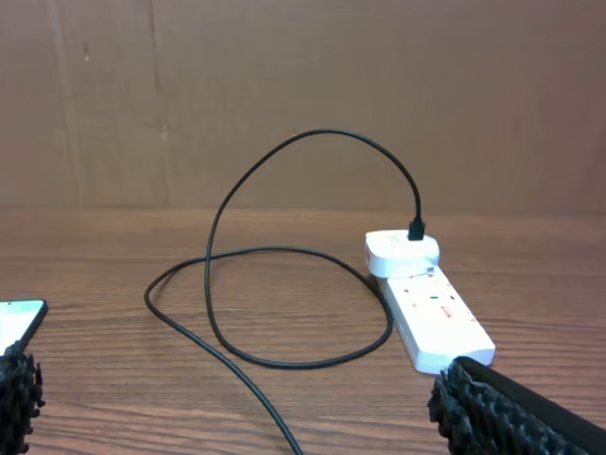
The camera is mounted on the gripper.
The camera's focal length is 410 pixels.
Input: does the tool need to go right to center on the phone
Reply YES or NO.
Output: NO.
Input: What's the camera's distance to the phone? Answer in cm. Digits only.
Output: 38
